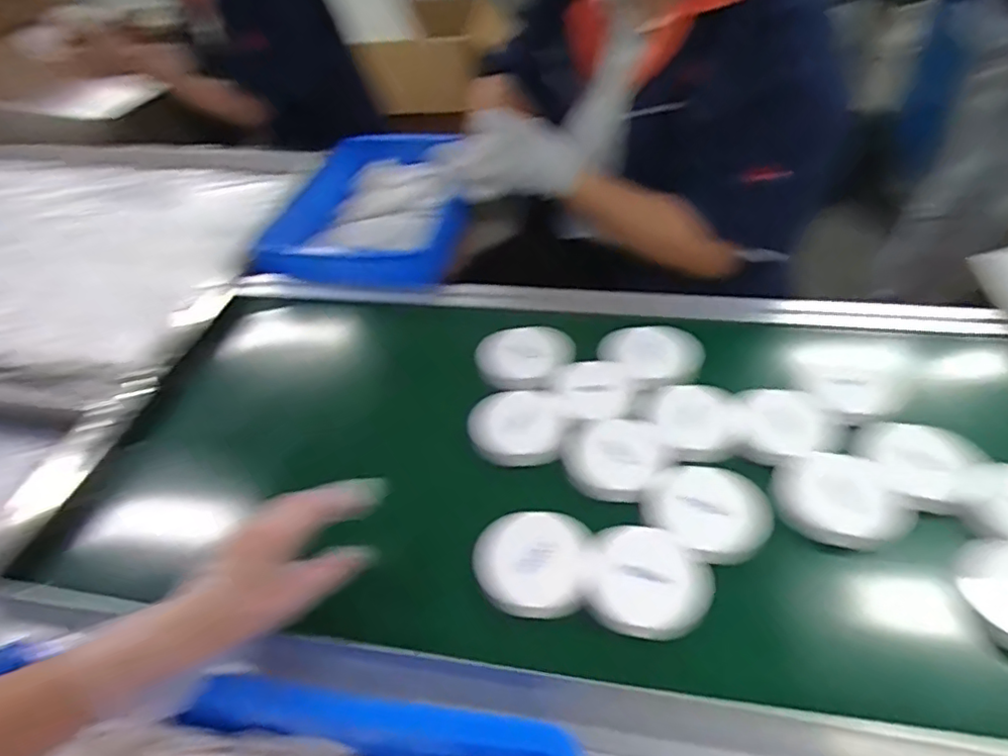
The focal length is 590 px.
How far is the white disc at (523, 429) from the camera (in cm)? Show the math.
Opposite edges: (467, 423), (567, 423)
Real size ≈ 9.4 cm
Size in pixels = 567 - 467 = 100 px
Depth = focal length × real size / size in pixels = 590 × 9.4 / 100 = 55.5 cm
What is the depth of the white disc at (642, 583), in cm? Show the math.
Opposite edges: (584, 583), (714, 583)
Real size ≈ 9.5 cm
Size in pixels = 714 - 584 = 130 px
Depth = focal length × real size / size in pixels = 590 × 9.5 / 130 = 43.1 cm
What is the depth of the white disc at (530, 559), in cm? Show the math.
Opposite edges: (471, 565), (584, 565)
Real size ≈ 8.5 cm
Size in pixels = 584 - 471 = 113 px
Depth = focal length × real size / size in pixels = 590 × 8.5 / 113 = 44.4 cm
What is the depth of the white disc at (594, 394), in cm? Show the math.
Opposite edges: (553, 390), (634, 390)
Real size ≈ 7.9 cm
Size in pixels = 634 - 553 = 81 px
Depth = focal length × real size / size in pixels = 590 × 7.9 / 81 = 57.5 cm
